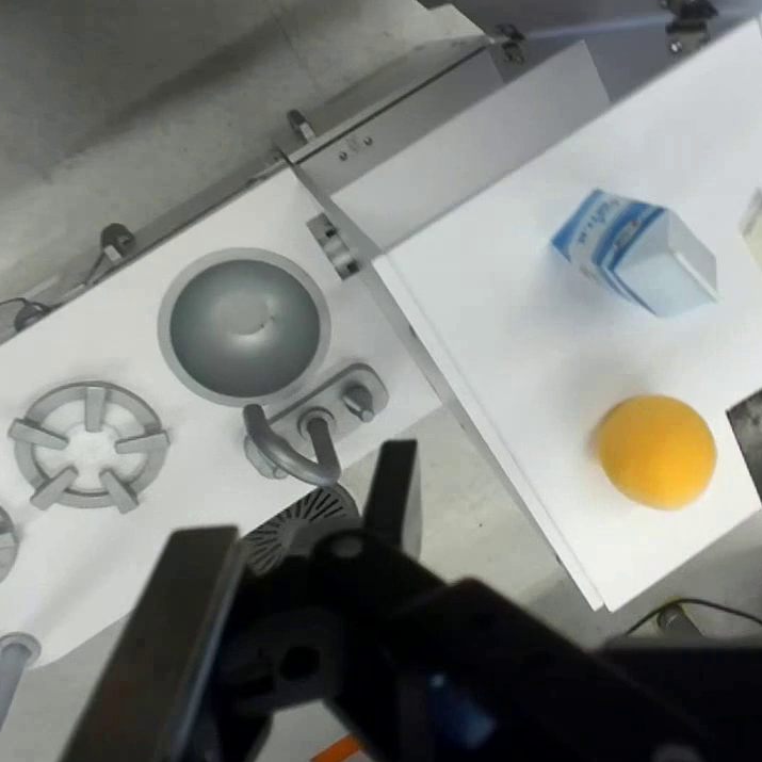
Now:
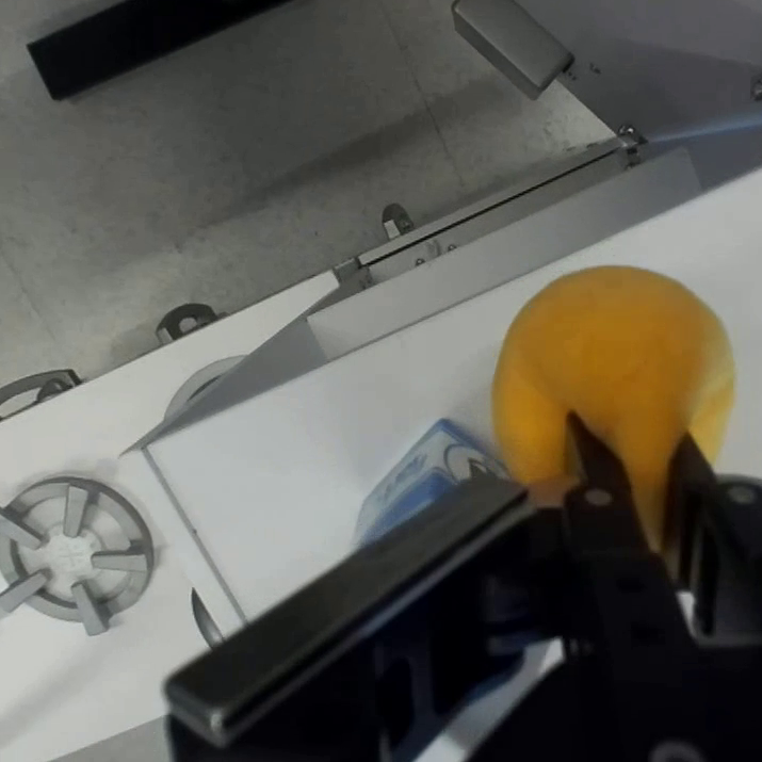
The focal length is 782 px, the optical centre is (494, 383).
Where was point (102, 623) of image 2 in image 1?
[133, 501]
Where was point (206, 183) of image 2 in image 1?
[63, 111]
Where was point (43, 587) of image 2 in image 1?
[70, 483]
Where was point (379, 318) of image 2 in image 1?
[381, 192]
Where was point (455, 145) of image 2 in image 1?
[307, 53]
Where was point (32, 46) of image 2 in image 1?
out of view
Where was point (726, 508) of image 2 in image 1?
on the gripper
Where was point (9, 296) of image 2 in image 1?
out of view
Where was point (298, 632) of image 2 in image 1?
on the gripper
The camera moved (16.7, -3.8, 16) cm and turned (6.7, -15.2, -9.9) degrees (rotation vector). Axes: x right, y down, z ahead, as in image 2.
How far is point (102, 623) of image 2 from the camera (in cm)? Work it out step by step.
In image 1: (133, 501)
Lens distortion: small
With the camera's turn undone = (133, 501) rotated by (-6.7, 15.2, 9.9) degrees = (336, 539)
Shift in x = 336 − 102 = 234 px
Pixels from centre = 336 − 494 = -158 px
Depth = (focal length × move right − pixels from centre × move ahead) ÷ shift = (782 × 16.7 − (-158) × 16) ÷ 234 = (13059.4 − (-2528)) ÷ 234 = 15587.4 ÷ 234 = 66.6 cm
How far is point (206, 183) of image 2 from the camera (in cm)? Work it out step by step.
In image 1: (63, 111)
Lens distortion: small
With the camera's turn undone = (63, 111) rotated by (-6.7, 15.2, 9.9) degrees = (350, 185)
Shift in x = 350 − 206 = 144 px
Pixels from centre = 350 − 494 = -144 px
Depth = (focal length × move right − pixels from centre × move ahead) ÷ shift = (782 × 16.7 − (-144) × 16) ÷ 144 = (13059.4 − (-2304)) ÷ 144 = 15363.4 ÷ 144 = 106.7 cm
